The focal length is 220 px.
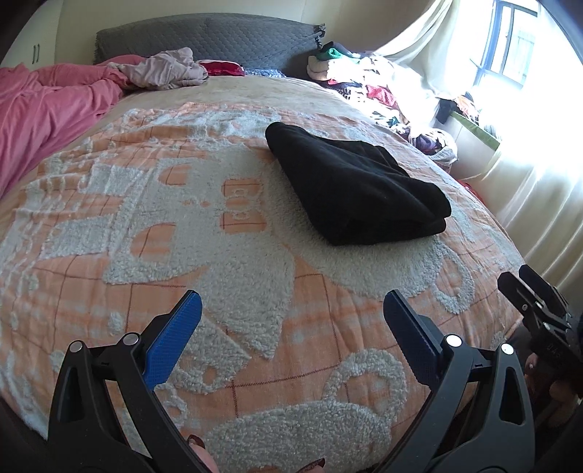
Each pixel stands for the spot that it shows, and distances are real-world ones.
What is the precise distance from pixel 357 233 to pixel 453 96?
2.153 m

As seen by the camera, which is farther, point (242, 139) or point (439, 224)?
point (242, 139)

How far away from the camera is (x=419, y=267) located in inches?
9.13

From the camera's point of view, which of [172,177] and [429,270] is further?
[172,177]

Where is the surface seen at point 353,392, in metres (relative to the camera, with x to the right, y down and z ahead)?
(0.046, 0.117, 0.129)

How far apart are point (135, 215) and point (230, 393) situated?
0.671 ft

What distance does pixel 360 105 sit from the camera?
1.483m

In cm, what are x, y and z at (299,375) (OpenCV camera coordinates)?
(0.6, 10.1, 13.4)

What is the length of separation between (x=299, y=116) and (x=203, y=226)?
53.3 centimetres

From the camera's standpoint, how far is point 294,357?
0.143 m

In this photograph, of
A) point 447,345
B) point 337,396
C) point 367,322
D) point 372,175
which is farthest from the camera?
point 372,175

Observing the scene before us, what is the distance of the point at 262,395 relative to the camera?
120 millimetres

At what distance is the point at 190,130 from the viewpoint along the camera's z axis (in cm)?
37.4

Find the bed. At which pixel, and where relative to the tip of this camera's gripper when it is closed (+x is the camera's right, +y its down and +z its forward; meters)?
(109,255), offset (-0.172, -0.013, 0.031)

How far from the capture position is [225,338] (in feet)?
0.461

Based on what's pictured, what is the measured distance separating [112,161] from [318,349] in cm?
38.7

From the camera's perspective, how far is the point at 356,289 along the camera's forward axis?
0.629ft

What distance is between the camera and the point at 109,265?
0.503ft
